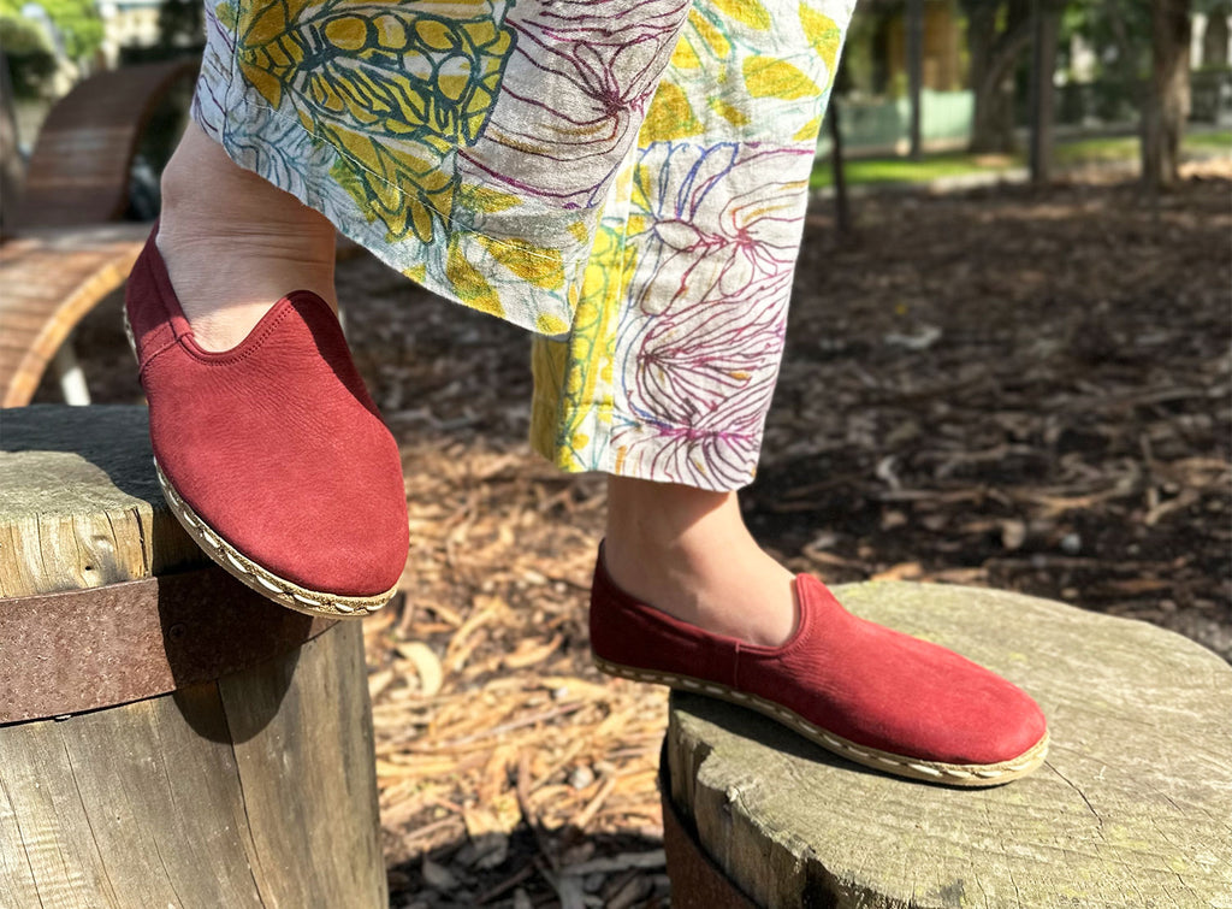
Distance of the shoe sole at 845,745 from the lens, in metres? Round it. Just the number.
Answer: 1.00
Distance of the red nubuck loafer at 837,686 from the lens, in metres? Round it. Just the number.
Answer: 1.00
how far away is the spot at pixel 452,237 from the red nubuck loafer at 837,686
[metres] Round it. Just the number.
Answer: 0.33
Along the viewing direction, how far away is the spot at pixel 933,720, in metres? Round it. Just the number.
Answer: 0.98
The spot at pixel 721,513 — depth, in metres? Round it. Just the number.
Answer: 1.02
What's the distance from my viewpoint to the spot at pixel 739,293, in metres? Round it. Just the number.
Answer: 0.95
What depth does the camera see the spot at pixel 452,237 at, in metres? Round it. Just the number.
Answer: 0.85
